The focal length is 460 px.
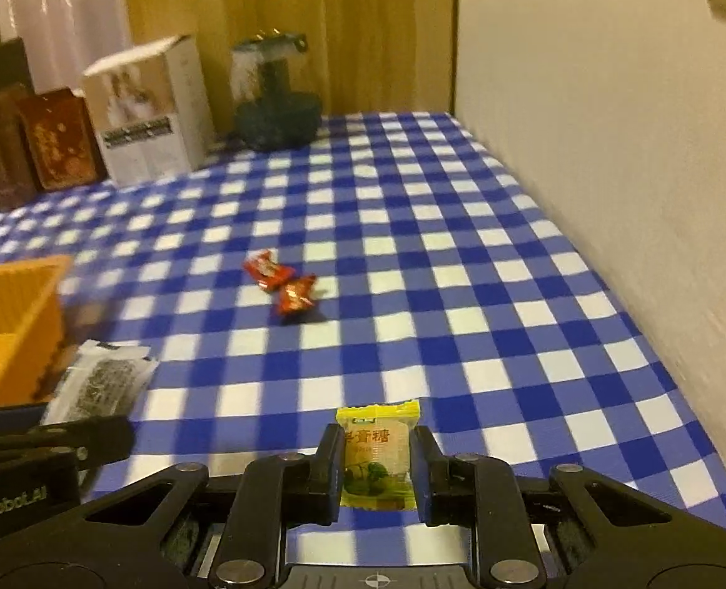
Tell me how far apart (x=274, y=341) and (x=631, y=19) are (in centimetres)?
37.0

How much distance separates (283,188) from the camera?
0.541m

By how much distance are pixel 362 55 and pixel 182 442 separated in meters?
0.630

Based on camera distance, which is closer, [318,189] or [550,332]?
[550,332]

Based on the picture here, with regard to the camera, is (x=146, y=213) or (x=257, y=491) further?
(x=146, y=213)

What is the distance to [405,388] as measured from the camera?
29.8 centimetres

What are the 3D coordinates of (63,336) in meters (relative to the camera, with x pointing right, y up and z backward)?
(-0.273, -0.034, -0.363)

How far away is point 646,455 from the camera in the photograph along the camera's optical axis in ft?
0.778

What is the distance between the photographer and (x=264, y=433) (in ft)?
0.906

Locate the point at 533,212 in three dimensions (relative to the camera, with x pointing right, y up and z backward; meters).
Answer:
(0.176, 0.088, -0.461)

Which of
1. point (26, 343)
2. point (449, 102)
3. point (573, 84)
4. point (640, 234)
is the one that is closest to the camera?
point (26, 343)

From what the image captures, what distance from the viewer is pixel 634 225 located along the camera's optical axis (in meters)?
0.324

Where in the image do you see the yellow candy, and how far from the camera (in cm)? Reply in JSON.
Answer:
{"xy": [378, 458], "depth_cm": 13.3}

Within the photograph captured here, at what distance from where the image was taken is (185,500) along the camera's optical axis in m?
0.073

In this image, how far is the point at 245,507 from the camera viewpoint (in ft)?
0.234

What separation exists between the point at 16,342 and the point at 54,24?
155.6 cm

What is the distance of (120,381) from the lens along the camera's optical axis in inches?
7.20

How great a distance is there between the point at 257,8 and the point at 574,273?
584 millimetres
